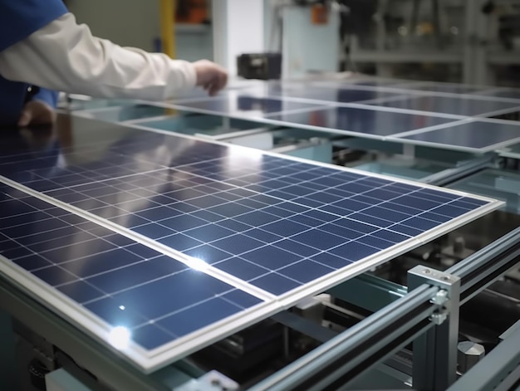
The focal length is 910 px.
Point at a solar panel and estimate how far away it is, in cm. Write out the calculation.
Location: (351, 109)
Edge pixels: (92, 112), (517, 109)
Span in the image = √((517 - 92)² + (112 - 109)²) = 425 px
Real span ≈ 115.0 cm
Depth = focal length · real span / span in the image = 910 · 115.0 / 425 = 246.2 cm
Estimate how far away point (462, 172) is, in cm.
186.2
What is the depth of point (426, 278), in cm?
141.5
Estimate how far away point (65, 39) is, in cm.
197.5
